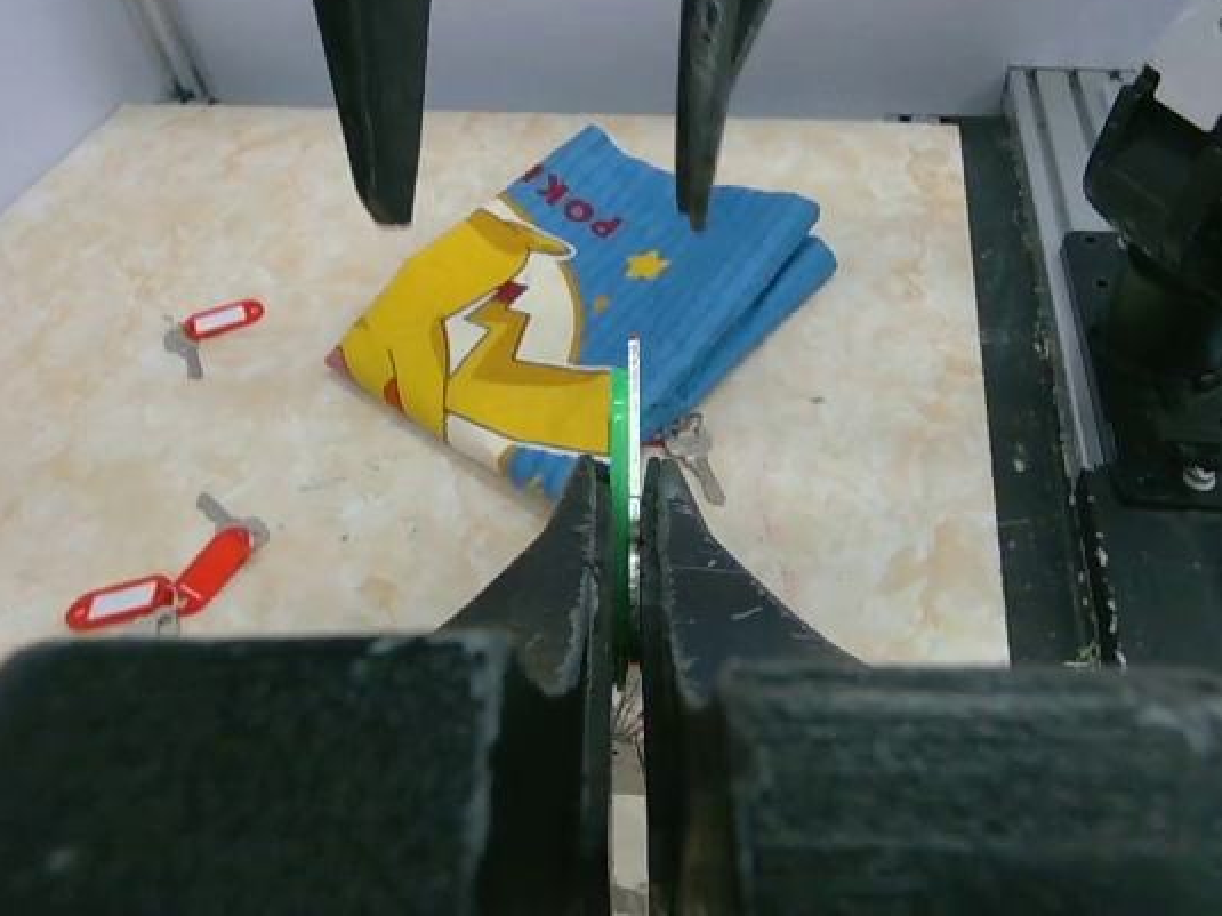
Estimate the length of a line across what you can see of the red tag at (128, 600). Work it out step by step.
Real size ≈ 5.3 cm
Edge pixels: (64, 617), (175, 589)
Size in pixels = √((175 - 64)² + (617 - 589)²) = 114 px
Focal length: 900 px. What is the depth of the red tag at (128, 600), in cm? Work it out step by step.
Depth = focal length × real size / size in pixels = 900 × 5.3 / 114 = 41.8 cm
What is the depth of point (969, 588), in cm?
38.6
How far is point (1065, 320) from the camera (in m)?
0.494
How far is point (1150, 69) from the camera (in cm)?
36.8
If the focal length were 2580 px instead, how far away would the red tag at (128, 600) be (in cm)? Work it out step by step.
Depth = focal length × real size / size in pixels = 2580 × 5.3 / 114 = 119.9 cm
